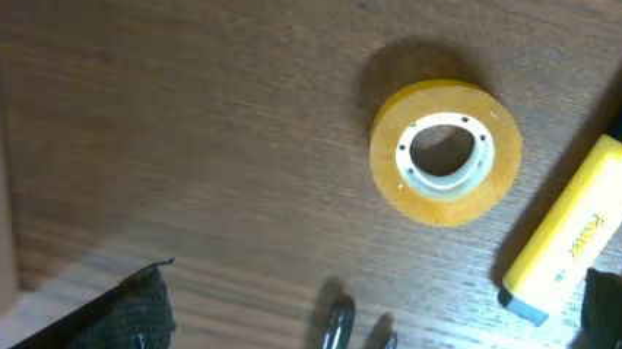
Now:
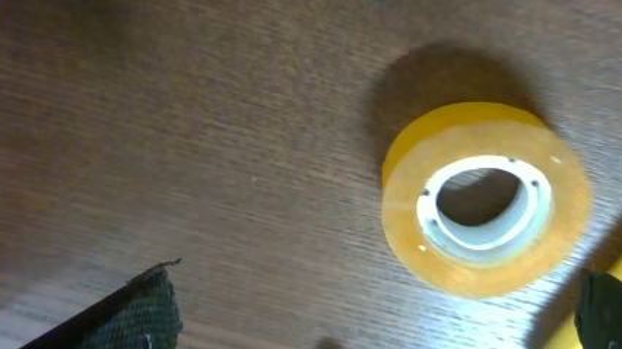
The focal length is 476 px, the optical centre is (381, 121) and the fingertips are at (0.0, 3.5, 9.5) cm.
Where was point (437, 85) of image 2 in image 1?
[407, 68]
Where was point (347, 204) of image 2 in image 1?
[344, 163]
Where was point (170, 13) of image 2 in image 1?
[213, 22]
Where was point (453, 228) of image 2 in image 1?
[426, 176]
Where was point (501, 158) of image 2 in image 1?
[456, 116]
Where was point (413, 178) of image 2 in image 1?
[391, 132]
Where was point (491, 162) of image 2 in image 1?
[448, 120]
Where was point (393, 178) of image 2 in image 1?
[376, 136]
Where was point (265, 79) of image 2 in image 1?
[281, 68]
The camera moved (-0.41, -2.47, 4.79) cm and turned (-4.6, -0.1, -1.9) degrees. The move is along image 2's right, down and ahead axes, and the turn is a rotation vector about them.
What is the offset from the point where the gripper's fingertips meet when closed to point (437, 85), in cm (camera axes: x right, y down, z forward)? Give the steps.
In image 1: (407, 68)
Lens distortion: small
With the camera's turn undone = (407, 68) rotated by (4.6, 0.1, 1.9) degrees = (411, 30)
Parallax in y = 30 - 85 = -55 px
Pixels from centre = 30 - 121 = -91 px
Depth = (focal length * move down - pixels from centre * move ahead) / parallax = (476 * (-2.47) - (-91) * 4.79) / (-55) = (-1175.72 - (-435.89)) / (-55) = -739.83 / (-55) = 13.5 cm
Right of the camera = (x - centre x) * depth / focal length = (437 - 381) * 13.5 / 476 = 1.6 cm
Down from the camera = (y - centre y) * depth / focal length = (85 - 121) * 13.5 / 476 = -1.0 cm
Offset = (right, down, depth) - fingertips = (1.6, -1.0, 13.5) - (0.0, 3.5, 9.5) = (1.6, -4.5, 4.0) cm
Is that point where the fingertips would close? no
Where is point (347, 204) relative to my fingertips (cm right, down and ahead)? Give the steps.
In image 1: (344, 163)
Lens distortion: small
With the camera's turn undone = (344, 163) rotated by (4.6, 0.1, 1.9) degrees = (344, 123)
Parallax in y = 123 - 204 = -81 px
Pixels from centre = 123 - 121 = 2 px
Depth = (focal length * move down - pixels from centre * move ahead) / parallax = (476 * (-2.47) - 2 * 4.79) / (-81) = (-1175.72 - 9.58) / (-81) = -1185.3 / (-81) = 14.6 cm
Right of the camera = (x - centre x) * depth / focal length = (347 - 381) * 14.6 / 476 = -1.0 cm
Down from the camera = (y - centre y) * depth / focal length = (204 - 121) * 14.6 / 476 = 2.5 cm
Offset = (right, down, depth) - fingertips = (-1.0, 2.5, 14.6) - (0.0, 3.5, 9.5) = (-1.0, -1.0, 5.1) cm
Is that point where the fingertips would close? no
